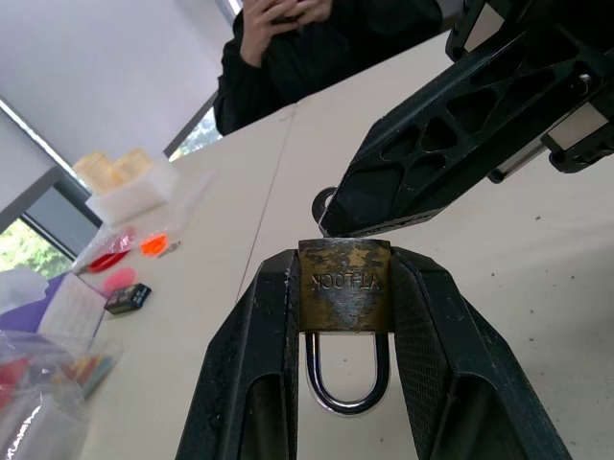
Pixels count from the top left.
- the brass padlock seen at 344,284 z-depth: 3.7 inches
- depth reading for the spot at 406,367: 3.1 inches
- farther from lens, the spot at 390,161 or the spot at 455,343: The spot at 390,161
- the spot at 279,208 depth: 16.0 inches
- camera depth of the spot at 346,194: 4.1 inches
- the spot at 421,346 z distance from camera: 2.7 inches
